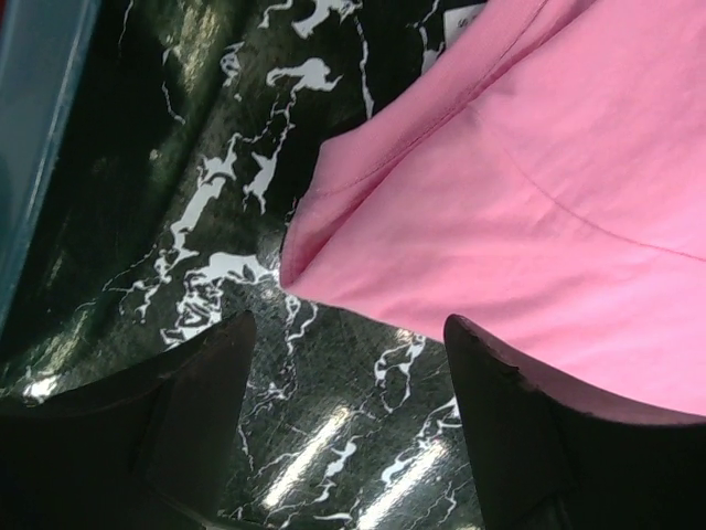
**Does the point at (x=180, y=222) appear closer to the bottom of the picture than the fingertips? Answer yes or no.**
No.

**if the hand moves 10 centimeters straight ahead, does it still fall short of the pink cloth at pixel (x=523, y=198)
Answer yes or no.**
no

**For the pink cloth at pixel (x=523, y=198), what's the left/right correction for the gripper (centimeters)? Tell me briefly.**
6.7 centimeters to the right, more or less.

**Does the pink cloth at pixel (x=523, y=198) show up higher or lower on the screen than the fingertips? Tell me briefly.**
In the picture, the pink cloth at pixel (x=523, y=198) appears higher than the fingertips.

